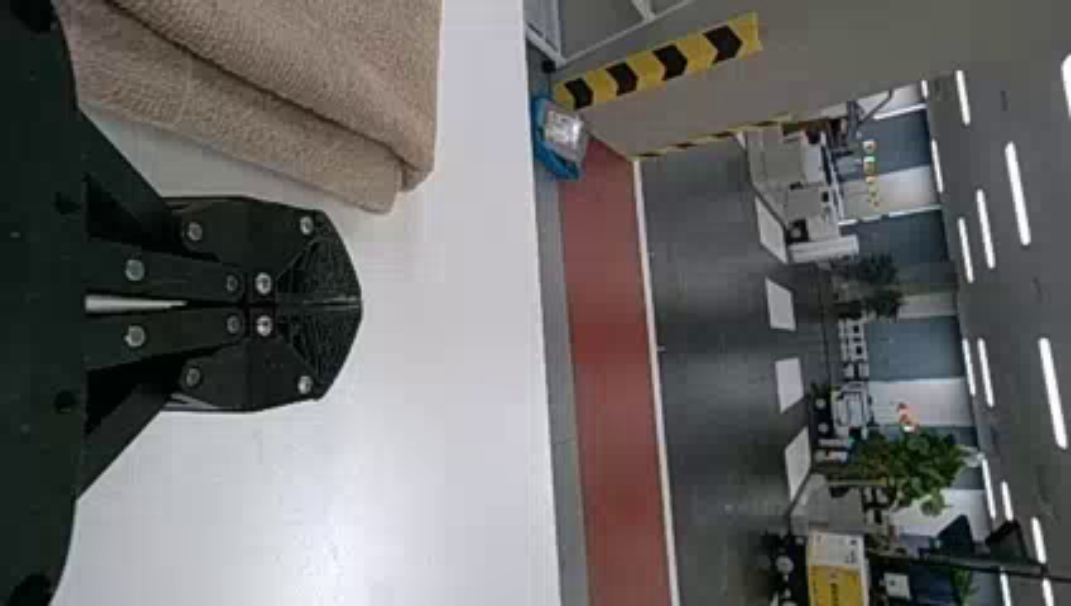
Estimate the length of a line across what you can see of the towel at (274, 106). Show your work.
Physical size ~ 13.5 cm
Opposite edges: (94, 106), (435, 106)
Size in the image = 435 - 94 = 341 px
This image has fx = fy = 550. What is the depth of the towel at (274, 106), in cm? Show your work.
Distance from the camera = focal length * physical size / size in the image = 550 * 13.5 / 341 = 21.8 cm
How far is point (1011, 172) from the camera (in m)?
6.542
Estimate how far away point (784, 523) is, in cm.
535.7
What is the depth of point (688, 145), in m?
2.667
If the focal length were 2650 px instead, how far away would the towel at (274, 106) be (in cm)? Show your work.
Distance from the camera = focal length * physical size / size in the image = 2650 * 13.5 / 341 = 104.9 cm
